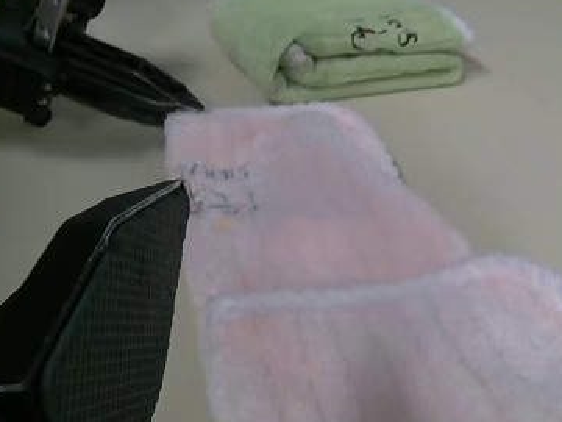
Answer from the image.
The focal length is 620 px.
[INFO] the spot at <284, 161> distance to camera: 13.1 in.
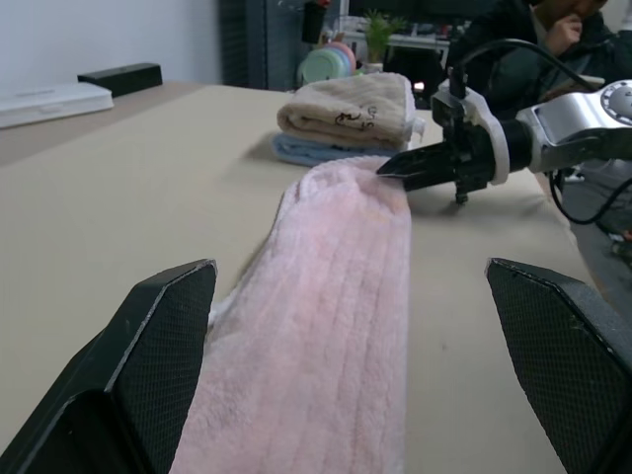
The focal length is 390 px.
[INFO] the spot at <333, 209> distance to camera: 13.6 in.
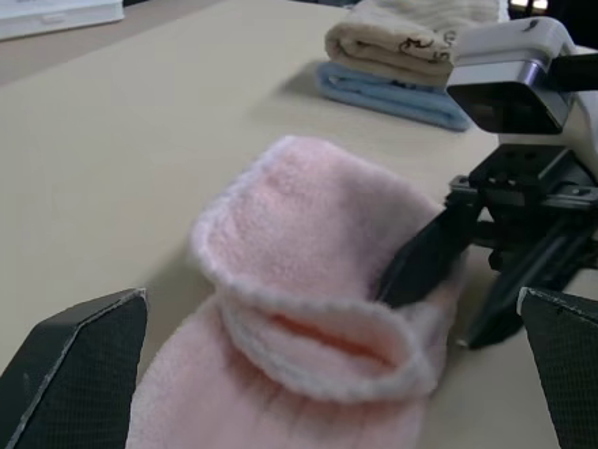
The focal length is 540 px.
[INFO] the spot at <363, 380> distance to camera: 8.5 in.
